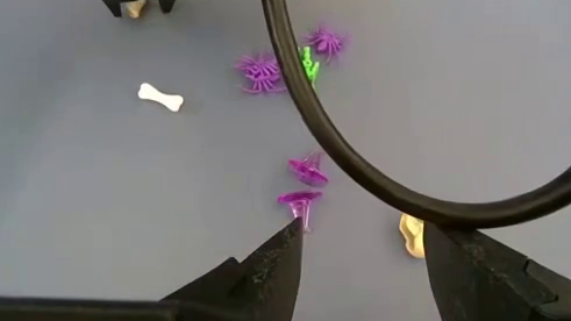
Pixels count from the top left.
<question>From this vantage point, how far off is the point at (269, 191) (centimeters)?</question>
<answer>20.5 cm.</answer>
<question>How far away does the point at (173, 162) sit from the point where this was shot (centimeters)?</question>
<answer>21.0 cm.</answer>
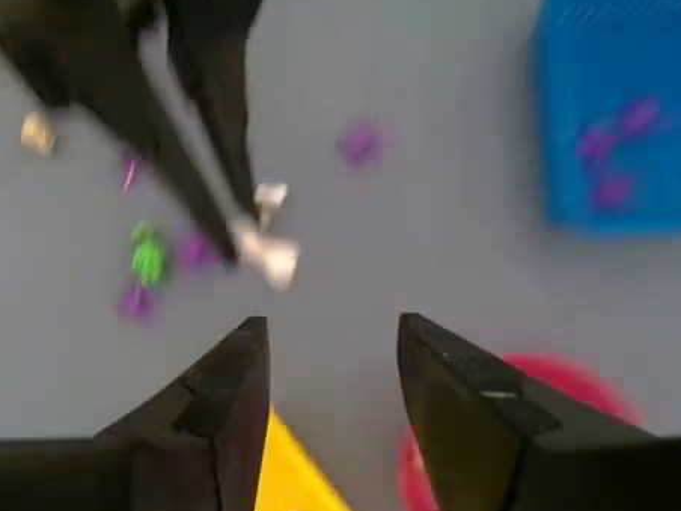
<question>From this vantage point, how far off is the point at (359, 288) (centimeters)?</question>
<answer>30.3 cm.</answer>
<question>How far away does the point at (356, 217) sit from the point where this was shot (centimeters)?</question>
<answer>30.8 cm.</answer>
